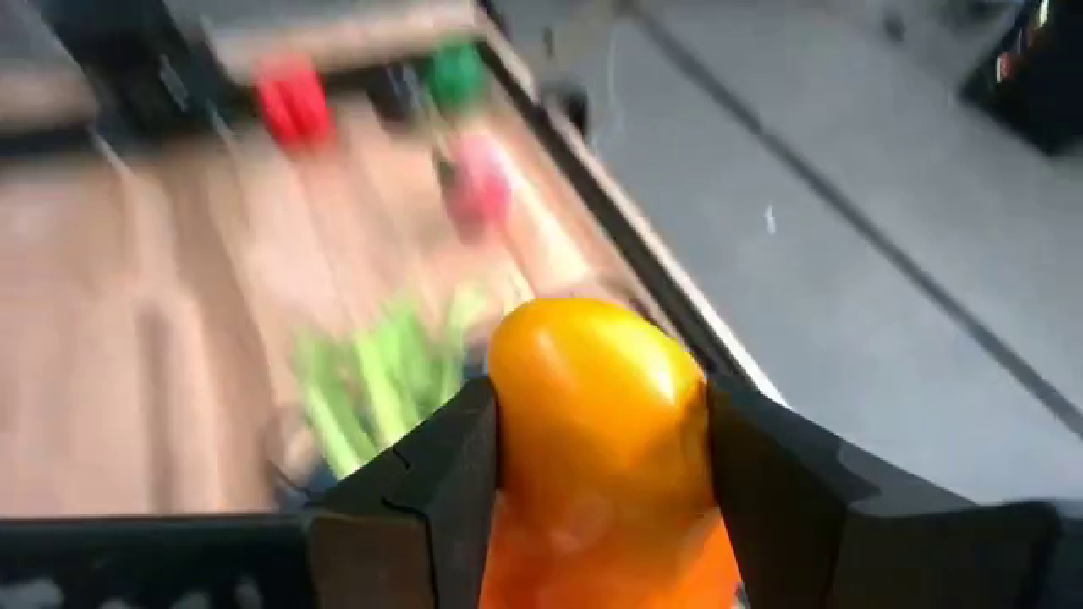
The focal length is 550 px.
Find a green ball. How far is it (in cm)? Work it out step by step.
Position in the image: (457, 68)
Opposite edges: (456, 44), (456, 110)
Size in pixels = 110 - 44 = 66 px
Actual size ~ 7.0 cm
Depth = focal length * actual size / size in pixels = 550 * 7.0 / 66 = 58.3 cm
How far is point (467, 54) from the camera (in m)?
0.607
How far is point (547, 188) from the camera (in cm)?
56.9
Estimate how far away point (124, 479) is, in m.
0.372
